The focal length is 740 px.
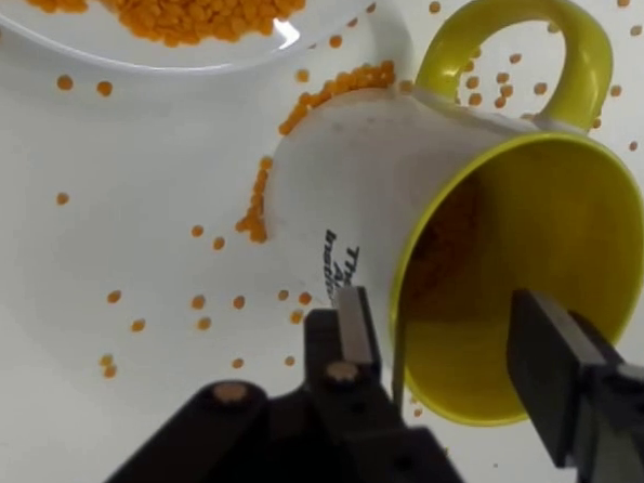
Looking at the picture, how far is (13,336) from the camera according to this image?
9.30 inches

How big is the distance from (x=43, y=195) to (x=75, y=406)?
0.076 metres

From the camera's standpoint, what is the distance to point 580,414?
5.14 inches

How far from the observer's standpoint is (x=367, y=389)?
12.1 cm

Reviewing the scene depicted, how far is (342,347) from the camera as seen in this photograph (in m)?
0.135

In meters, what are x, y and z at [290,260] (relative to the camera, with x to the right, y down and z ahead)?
(-0.011, 0.006, 0.246)

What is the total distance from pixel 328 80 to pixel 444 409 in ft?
0.398

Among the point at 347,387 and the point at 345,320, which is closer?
the point at 347,387

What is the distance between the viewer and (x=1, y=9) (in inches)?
7.61

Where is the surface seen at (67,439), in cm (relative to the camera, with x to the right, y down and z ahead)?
(-8.9, 6.9, 25.5)

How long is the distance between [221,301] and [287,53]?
91 mm

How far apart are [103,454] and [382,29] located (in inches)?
7.10

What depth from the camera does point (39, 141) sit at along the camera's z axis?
0.222m

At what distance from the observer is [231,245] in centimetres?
26.0

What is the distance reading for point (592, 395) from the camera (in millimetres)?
123

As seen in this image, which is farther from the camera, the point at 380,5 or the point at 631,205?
the point at 380,5
